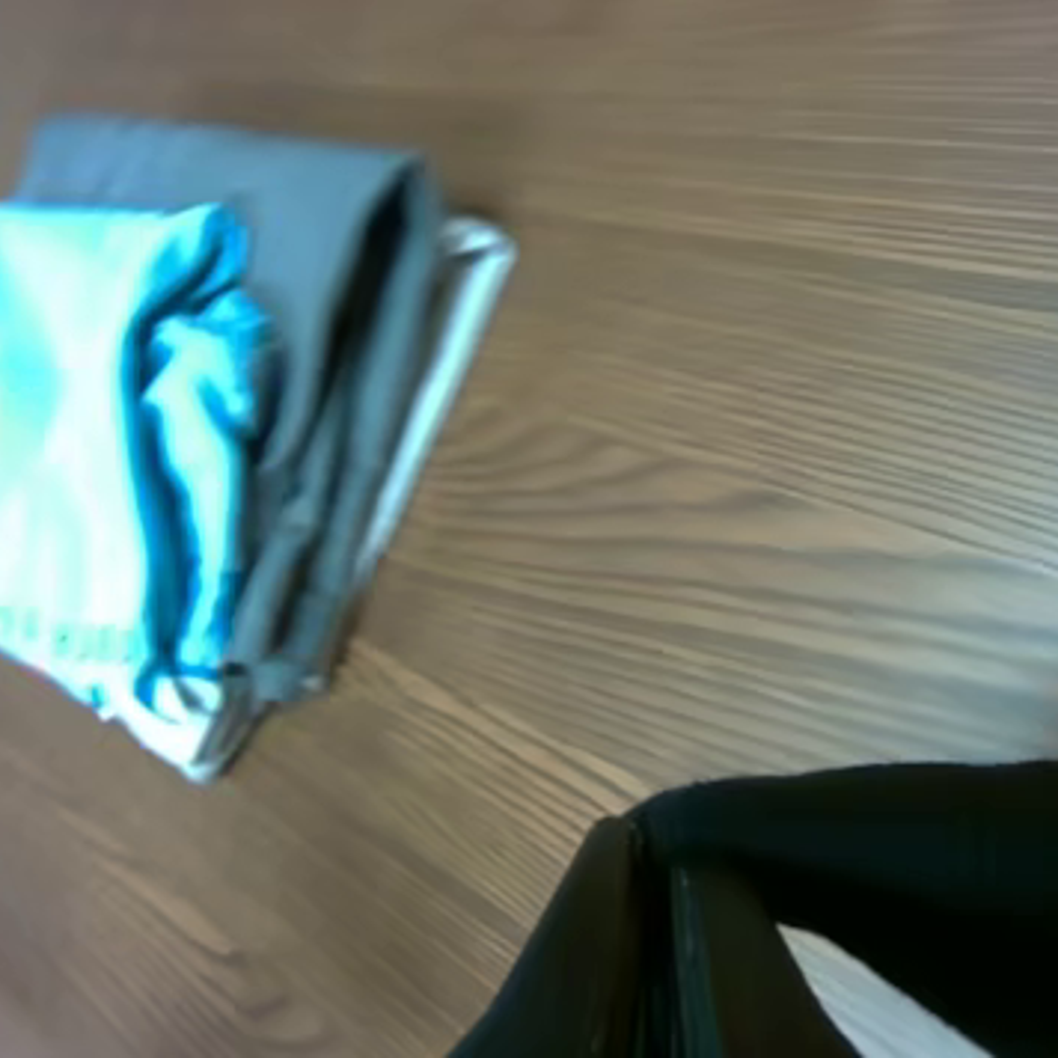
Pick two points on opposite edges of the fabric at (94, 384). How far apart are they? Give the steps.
Physical size ≈ 21.4 cm
Endpoints: (69, 689), (109, 213)
Size in the image = √((109 − 69)² + (689 − 213)²) = 478 px
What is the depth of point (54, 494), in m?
0.416
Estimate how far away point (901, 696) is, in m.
0.317
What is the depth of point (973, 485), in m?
0.316
